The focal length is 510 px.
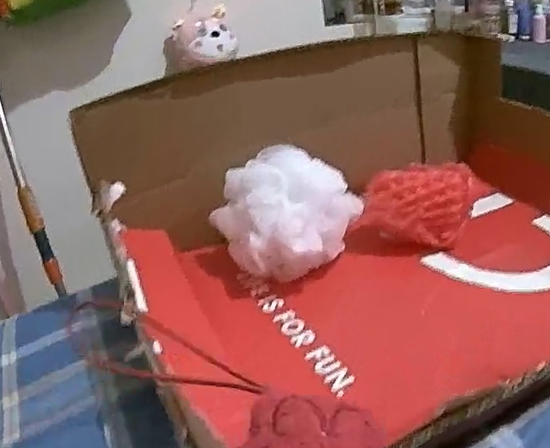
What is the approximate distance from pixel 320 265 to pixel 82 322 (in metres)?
0.17

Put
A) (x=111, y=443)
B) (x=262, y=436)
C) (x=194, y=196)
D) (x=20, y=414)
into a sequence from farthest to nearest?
(x=194, y=196) → (x=20, y=414) → (x=111, y=443) → (x=262, y=436)

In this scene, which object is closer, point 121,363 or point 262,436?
point 262,436

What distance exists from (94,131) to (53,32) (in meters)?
0.85

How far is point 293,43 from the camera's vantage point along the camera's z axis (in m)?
1.25

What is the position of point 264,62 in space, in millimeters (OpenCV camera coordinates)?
(-9, -122, 364)

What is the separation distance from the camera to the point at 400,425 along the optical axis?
0.21 m

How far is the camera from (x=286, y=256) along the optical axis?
0.31 m

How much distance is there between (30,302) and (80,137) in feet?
3.31

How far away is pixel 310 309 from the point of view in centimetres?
29.9

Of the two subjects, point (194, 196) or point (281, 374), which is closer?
point (281, 374)

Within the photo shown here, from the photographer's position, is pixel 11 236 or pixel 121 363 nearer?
pixel 121 363

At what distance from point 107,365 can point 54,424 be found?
0.166 ft

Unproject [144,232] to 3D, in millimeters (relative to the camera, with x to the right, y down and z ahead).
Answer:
(-95, 4, 359)

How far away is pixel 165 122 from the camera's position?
0.35 m

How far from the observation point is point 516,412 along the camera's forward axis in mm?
190

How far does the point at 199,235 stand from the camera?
0.39 meters

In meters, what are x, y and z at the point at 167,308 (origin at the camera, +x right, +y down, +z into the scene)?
(-0.060, 0.046, 0.276)

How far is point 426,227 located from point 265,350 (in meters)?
0.14

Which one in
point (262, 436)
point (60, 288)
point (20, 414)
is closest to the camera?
point (262, 436)

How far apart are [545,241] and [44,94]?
3.448 ft

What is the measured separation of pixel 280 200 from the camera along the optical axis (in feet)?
1.05

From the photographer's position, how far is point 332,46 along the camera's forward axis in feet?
1.25
